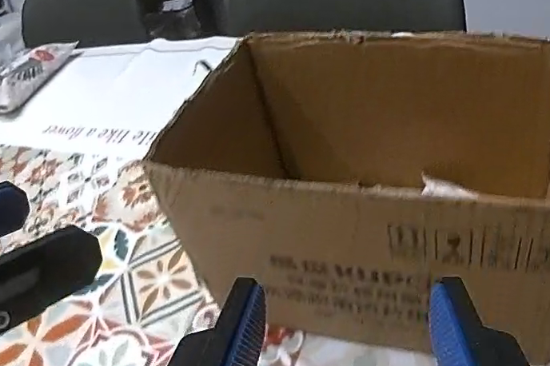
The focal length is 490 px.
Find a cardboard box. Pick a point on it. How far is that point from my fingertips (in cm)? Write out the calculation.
Where the fingertips would meet: at (351, 294), depth ~ 12.9 cm
Cardboard box: at (292, 165), depth ~ 42.3 cm
Ahead = object depth - fingertip depth = 42.3 - 12.9 = 29.4 cm
Right of the fingertips ~ -4.8 cm
Down from the fingertips ~ -3.1 cm
Straight-line distance = sqrt(ahead**2 + right**2 + down**2) = sqrt(29.4**2 + (-4.8)**2 + (-3.1)**2) = 30.0 cm
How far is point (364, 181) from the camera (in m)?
0.409
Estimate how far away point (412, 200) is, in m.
0.204
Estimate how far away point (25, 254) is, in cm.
10.5
